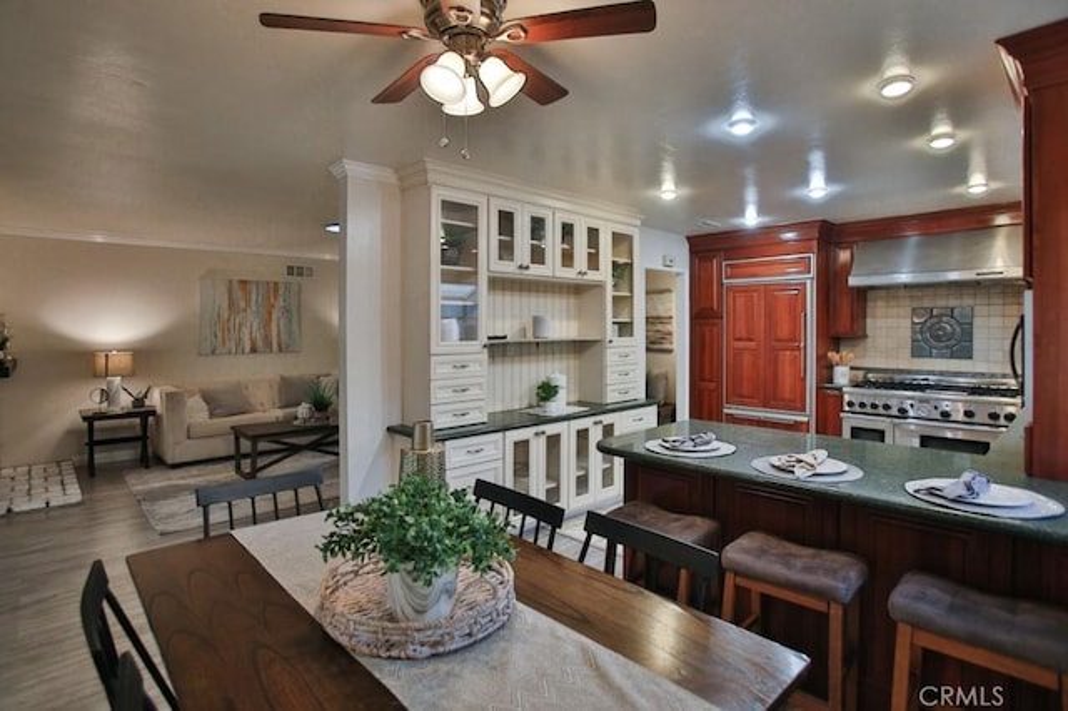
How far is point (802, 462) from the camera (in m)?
2.244
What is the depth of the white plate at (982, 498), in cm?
179.3
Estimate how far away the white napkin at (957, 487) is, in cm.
182.5
